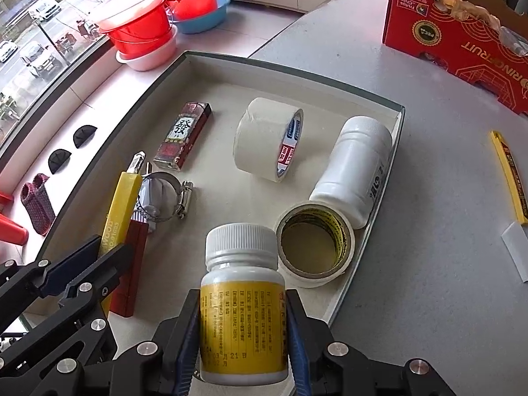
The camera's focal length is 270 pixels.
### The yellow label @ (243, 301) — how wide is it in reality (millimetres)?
31

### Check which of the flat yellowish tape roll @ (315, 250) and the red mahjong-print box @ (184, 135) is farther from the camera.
red mahjong-print box

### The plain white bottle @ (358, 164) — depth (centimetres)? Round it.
15

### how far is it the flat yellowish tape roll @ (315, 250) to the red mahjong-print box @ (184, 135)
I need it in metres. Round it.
0.13

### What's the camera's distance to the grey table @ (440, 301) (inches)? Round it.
6

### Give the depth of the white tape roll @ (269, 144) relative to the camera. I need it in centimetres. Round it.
15

